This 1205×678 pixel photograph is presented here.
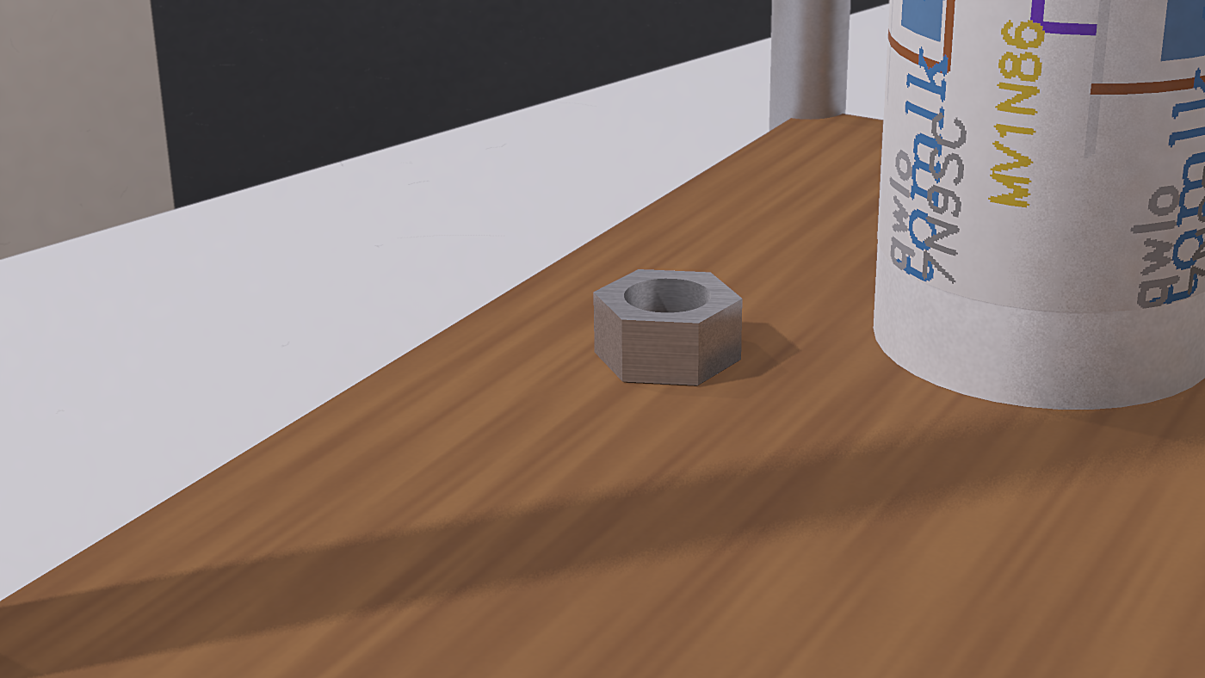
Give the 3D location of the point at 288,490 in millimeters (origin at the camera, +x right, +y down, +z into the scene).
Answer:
(-41, 20, 240)

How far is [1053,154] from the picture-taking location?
244 millimetres

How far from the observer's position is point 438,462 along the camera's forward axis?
0.247 m

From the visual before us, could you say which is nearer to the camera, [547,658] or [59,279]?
[547,658]

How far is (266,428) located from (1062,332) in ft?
0.406

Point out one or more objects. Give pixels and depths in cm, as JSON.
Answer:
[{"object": "nut", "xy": [665, 335], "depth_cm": 26.4}]

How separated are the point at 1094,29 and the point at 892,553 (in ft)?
0.239

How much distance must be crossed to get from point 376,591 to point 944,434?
0.083 meters

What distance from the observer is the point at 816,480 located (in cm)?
24.1

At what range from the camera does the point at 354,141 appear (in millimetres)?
3136

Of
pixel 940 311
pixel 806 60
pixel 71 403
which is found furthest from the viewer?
pixel 806 60

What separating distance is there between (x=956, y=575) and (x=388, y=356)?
0.127m

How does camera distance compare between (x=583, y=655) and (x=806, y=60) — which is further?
(x=806, y=60)

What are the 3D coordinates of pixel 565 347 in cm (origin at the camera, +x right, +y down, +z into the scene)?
(-0.6, 0.1, 28.0)

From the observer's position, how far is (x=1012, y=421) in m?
0.256

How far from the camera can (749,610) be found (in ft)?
0.699

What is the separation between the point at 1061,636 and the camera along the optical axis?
207 mm

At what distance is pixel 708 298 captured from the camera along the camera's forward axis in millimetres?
274
